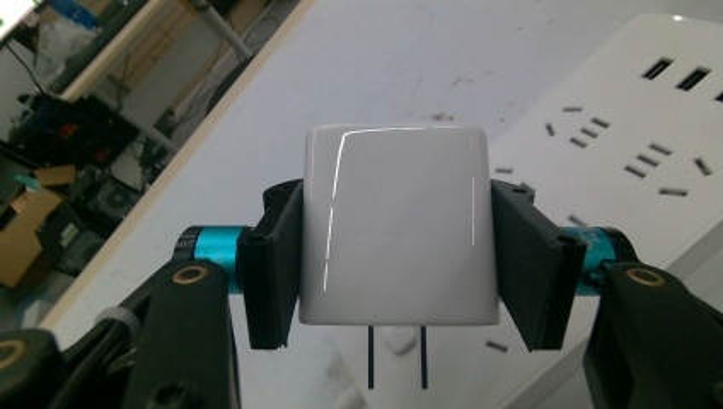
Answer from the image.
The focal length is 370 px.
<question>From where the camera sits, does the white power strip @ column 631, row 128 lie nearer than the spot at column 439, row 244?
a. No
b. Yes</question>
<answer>a</answer>
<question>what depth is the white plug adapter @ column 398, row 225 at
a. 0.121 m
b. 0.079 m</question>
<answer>b</answer>
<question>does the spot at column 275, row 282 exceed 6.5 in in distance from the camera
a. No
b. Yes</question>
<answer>a</answer>
